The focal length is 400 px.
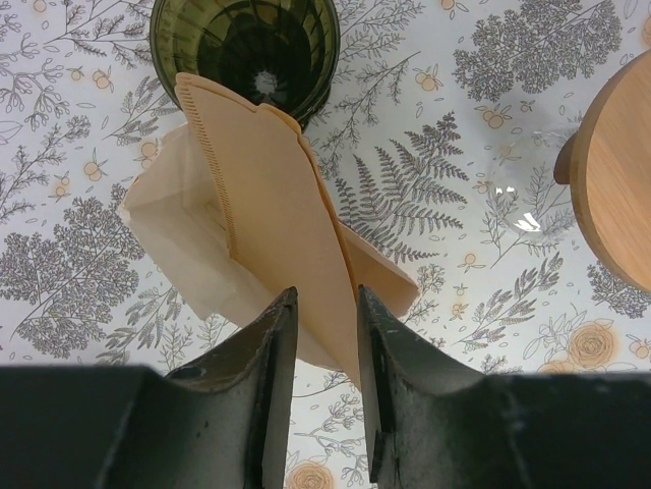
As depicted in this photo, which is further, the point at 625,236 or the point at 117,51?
the point at 117,51

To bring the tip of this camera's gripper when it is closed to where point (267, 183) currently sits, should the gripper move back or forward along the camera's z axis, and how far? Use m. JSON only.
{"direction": "forward", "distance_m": 0.019}

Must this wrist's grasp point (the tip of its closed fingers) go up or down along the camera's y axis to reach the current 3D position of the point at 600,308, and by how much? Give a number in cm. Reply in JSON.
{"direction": "down", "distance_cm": 3.2}

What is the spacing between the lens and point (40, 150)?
0.30 meters

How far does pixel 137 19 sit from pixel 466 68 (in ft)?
0.82

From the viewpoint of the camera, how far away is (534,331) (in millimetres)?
325

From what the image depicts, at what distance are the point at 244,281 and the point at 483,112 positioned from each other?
0.746 feet

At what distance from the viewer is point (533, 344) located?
32.6 centimetres

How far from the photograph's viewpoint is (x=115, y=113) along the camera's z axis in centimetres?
30.3

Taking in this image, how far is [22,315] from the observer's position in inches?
12.49

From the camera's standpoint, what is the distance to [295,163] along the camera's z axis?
0.15m

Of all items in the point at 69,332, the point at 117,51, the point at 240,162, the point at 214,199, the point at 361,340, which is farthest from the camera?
the point at 69,332

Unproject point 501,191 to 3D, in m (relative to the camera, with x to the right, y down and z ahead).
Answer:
(0.134, -0.043, 0.313)

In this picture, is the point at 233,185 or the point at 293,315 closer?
the point at 293,315

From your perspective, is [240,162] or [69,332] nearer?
[240,162]

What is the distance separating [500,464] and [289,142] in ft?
0.45

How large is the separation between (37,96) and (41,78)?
0.01 meters

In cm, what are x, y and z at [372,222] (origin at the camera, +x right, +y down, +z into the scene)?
(3.2, -1.8, 31.4)

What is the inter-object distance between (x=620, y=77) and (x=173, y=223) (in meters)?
0.21

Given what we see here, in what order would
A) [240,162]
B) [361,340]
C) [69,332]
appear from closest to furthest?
[361,340]
[240,162]
[69,332]

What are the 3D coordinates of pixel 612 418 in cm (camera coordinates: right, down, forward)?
(2.2, 1.4, 3.1)

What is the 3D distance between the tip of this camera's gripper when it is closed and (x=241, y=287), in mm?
68

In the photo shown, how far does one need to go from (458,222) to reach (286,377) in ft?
0.79

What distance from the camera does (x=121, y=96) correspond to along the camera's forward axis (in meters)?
0.30

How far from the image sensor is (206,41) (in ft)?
0.83

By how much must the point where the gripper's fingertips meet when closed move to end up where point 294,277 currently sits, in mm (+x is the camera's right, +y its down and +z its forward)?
(-15, -5, 35)

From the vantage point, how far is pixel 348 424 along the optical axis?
1.085 feet
